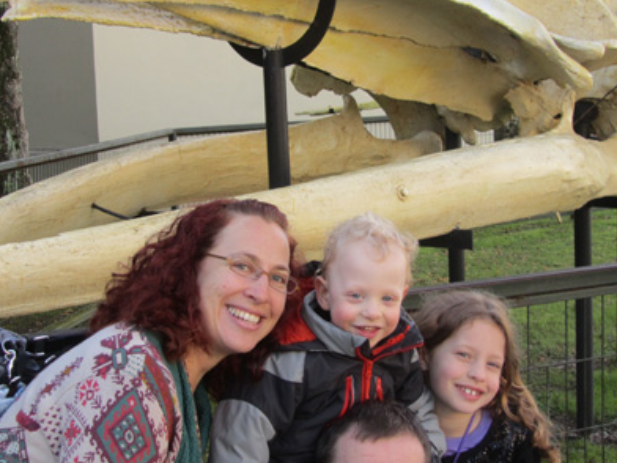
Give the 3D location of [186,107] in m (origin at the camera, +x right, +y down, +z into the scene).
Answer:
(-1.32, -1.33, 10.16)

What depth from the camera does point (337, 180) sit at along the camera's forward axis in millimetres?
3127

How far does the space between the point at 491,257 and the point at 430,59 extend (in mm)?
5252

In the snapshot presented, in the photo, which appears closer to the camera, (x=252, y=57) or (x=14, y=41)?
(x=252, y=57)

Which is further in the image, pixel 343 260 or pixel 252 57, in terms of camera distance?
pixel 252 57

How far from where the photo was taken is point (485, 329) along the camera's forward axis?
2403 mm

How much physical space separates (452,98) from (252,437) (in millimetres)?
2156

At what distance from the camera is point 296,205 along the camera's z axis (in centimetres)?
298

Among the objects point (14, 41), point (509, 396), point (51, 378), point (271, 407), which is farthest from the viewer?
point (14, 41)

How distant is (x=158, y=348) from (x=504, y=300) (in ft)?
3.98

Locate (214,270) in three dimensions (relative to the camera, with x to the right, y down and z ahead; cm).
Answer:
(-20, 8, 198)

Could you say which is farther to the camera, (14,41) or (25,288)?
(14,41)

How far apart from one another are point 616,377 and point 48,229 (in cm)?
400

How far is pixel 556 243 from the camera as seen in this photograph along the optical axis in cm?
948

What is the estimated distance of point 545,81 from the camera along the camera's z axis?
3873 mm

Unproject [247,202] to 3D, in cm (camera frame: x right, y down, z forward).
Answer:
(-13, -6, 210)

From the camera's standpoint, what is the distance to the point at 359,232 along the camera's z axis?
2229 mm

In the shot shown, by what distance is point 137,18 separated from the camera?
298 centimetres

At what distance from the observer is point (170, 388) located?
5.86ft

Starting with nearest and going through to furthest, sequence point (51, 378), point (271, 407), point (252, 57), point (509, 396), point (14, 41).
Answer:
1. point (51, 378)
2. point (271, 407)
3. point (509, 396)
4. point (252, 57)
5. point (14, 41)

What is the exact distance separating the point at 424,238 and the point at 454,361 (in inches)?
42.5

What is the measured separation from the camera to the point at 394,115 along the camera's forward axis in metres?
4.22

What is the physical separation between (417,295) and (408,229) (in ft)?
1.99
